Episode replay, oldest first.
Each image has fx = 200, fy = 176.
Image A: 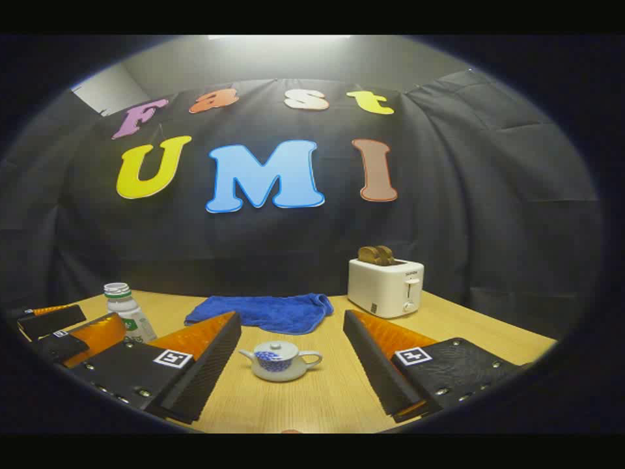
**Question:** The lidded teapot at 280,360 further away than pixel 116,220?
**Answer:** no

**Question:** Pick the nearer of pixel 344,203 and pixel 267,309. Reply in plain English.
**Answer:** Pixel 267,309 is nearer.

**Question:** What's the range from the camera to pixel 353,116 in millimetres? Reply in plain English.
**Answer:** About 590 millimetres from the camera.

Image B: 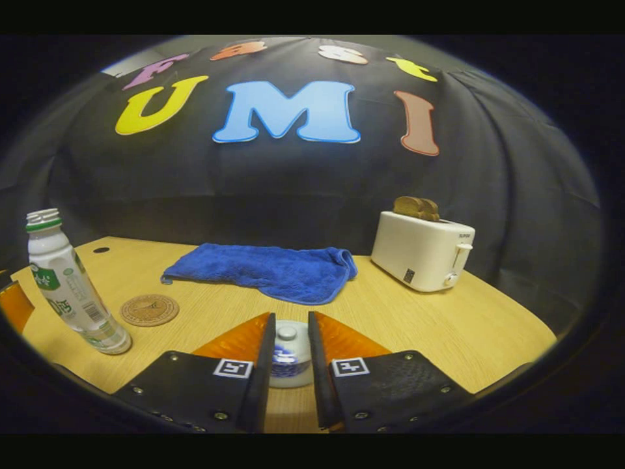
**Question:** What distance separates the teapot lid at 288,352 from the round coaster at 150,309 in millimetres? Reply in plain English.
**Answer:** ~219 millimetres

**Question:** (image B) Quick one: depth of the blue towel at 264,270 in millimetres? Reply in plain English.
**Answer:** I'd estimate 341 millimetres.

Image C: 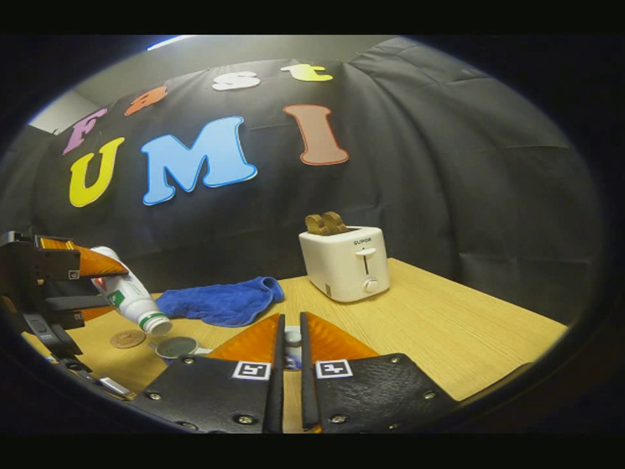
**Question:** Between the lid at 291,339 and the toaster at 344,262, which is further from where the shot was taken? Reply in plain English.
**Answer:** The toaster is more distant.

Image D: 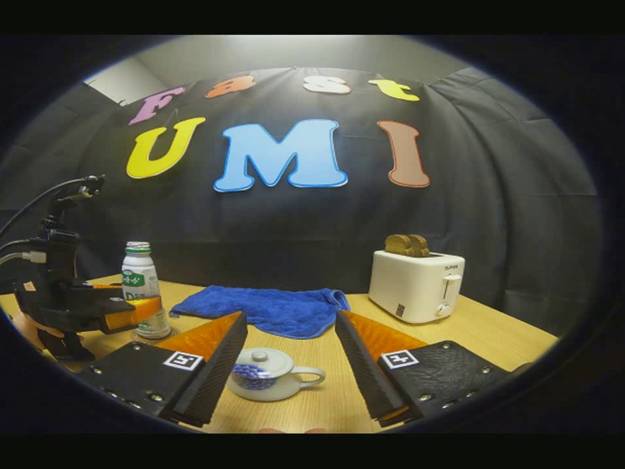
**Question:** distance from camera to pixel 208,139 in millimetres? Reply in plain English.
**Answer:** The depth is 458 millimetres.

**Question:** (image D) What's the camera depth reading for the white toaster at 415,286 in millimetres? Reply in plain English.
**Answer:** 293 millimetres, roughly.

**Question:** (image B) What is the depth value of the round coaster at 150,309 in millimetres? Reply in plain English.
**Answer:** Roughly 178 millimetres from the viewpoint.

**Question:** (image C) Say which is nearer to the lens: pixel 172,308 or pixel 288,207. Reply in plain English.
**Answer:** Pixel 172,308, by the look of it.

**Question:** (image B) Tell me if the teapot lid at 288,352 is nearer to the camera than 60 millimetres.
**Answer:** no

